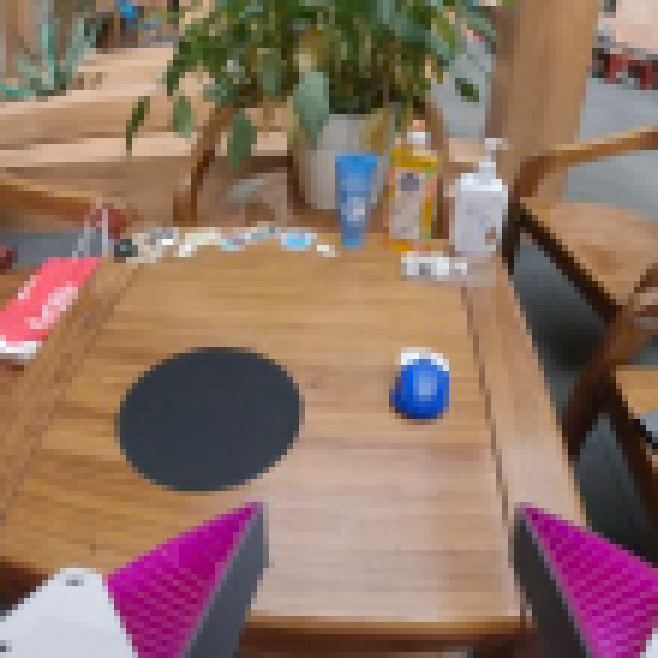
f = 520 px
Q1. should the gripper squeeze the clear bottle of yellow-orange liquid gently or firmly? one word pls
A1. Gently

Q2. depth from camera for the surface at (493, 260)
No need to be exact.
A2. about 831 mm

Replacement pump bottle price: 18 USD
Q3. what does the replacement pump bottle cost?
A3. 18 USD

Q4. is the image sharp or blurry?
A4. Blurry, low detail

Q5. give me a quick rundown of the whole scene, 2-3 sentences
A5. A wooden table seen from above the gripper, with a dark round mat and a small blue and white object on it. Along the far edge are a blue tube, a bottle of yellow-orange liquid, a white pump bottle and a row of small flat colourful pieces. Behind it are wooden chairs and a leafy potted plant, and a red and white bag sits at the left.

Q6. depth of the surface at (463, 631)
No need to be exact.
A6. about 384 mm

